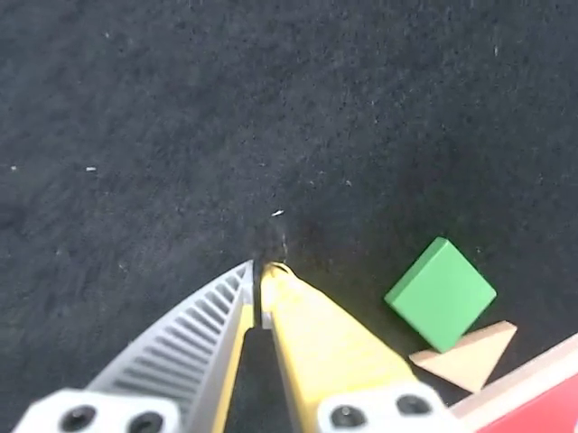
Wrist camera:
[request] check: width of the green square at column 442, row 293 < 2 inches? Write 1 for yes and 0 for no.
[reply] 1
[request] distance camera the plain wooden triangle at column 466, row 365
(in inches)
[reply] 6.8 inches.
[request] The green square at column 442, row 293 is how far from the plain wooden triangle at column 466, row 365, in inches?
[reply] 1.4 inches.
